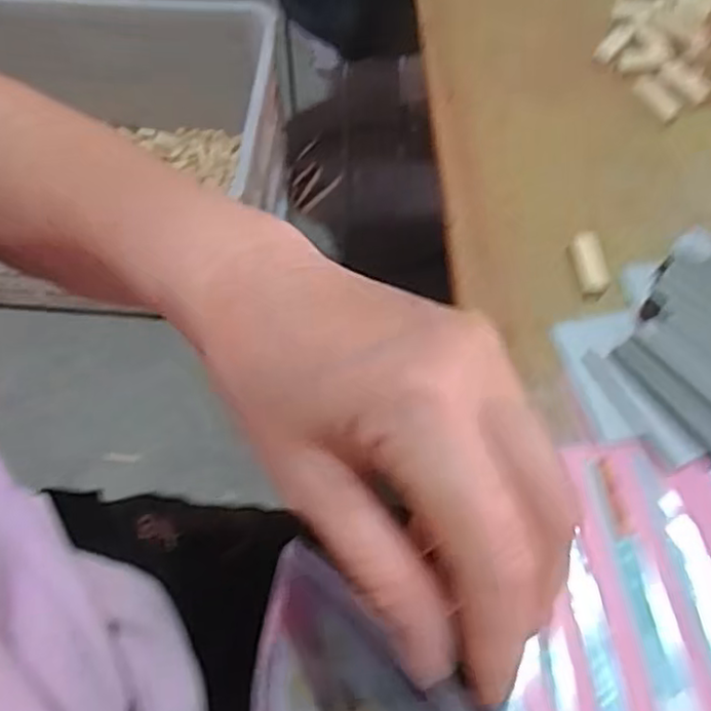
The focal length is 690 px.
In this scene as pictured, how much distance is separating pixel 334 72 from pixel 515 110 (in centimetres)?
116.0

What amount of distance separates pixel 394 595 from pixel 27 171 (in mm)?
224

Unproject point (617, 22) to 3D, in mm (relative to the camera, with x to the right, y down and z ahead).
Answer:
(159, -203, 415)

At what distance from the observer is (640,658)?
0.26 meters

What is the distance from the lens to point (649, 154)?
378 millimetres

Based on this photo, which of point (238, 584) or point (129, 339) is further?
point (129, 339)

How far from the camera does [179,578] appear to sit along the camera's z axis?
0.44 meters

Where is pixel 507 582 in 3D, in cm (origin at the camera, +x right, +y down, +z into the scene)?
(3.5, 5.2, 16.4)

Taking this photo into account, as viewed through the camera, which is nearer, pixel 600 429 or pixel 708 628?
pixel 708 628

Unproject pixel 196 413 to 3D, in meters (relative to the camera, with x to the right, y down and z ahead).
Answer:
(-0.260, 0.095, 1.134)

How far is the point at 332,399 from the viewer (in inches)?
6.86

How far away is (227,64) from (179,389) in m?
0.57

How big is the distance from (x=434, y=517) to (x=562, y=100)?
31.5cm

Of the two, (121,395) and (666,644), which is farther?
(121,395)

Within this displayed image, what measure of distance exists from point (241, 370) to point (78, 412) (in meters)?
1.04

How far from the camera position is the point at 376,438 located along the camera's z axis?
170 millimetres

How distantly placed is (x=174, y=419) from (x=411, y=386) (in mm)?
1022

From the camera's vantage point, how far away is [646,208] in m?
0.36

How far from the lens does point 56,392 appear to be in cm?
114.3

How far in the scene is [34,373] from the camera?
114.2 cm

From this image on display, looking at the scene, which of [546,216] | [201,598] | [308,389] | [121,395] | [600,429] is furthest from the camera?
[121,395]

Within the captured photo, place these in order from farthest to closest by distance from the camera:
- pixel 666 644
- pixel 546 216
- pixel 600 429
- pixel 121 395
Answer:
pixel 121 395 > pixel 546 216 > pixel 600 429 > pixel 666 644

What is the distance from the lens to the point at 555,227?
1.164 ft
